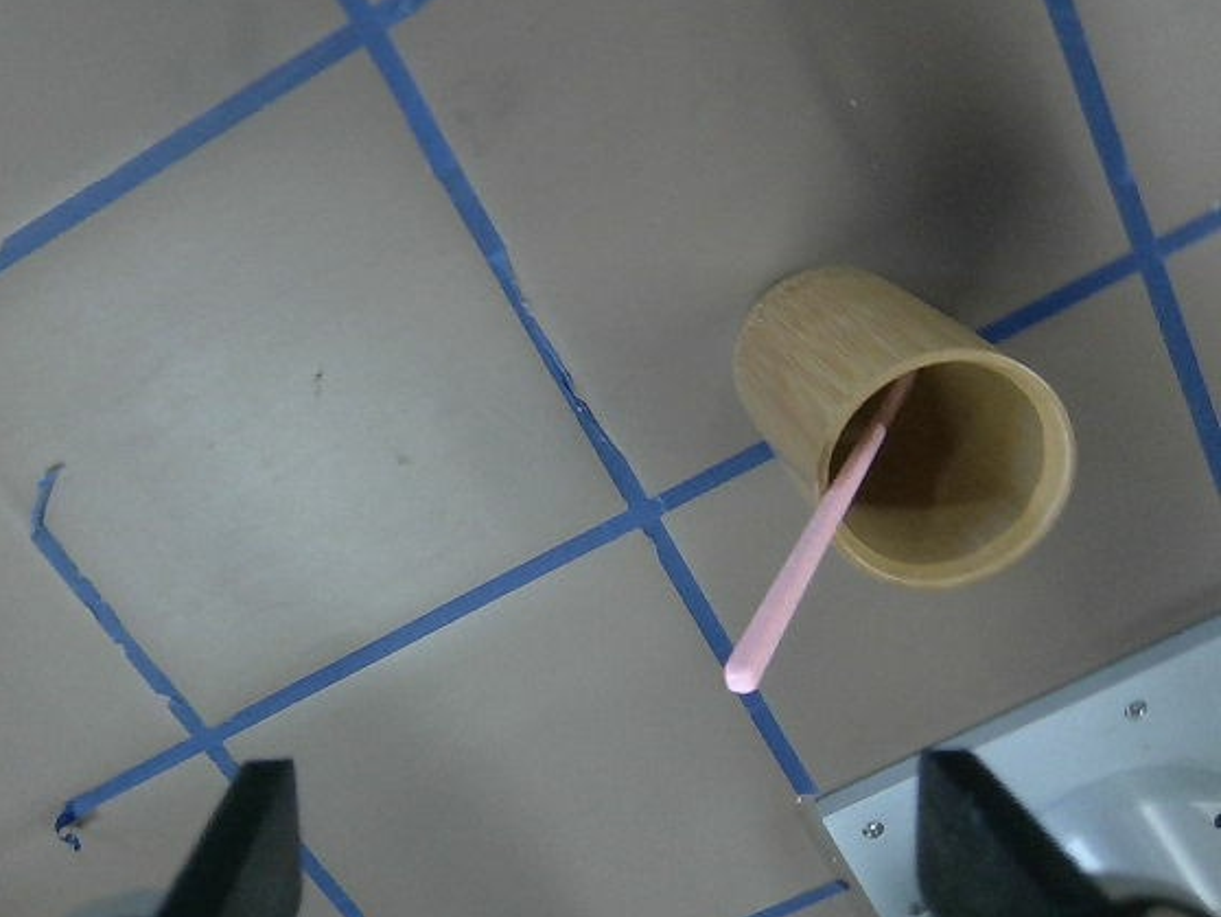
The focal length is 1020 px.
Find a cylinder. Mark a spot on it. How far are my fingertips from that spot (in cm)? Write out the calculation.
Where the fingertips would meet: pixel (600, 776), depth ≈ 16.0 cm
Cylinder: pixel (966, 486), depth ≈ 36.5 cm
Ahead = object depth − fingertip depth = 36.5 − 16.0 = 20.5 cm
Right of the fingertips ≈ 14.6 cm
Down from the fingertips ≈ -3.0 cm
Distance = √(ahead² + right² + down²) = √(20.5² + 14.6² + (-3.0)²) = 25.3 cm
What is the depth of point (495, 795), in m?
0.516
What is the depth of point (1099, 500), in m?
0.464
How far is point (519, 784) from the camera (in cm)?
51.4
